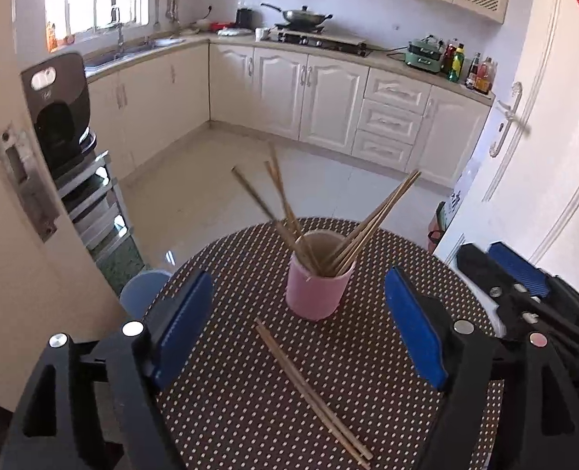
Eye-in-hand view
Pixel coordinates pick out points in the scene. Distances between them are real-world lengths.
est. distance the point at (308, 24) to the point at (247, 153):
106 cm
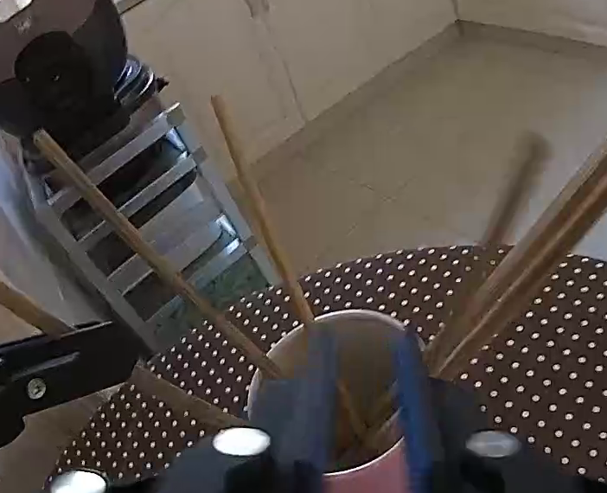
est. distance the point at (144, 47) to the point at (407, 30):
104 cm
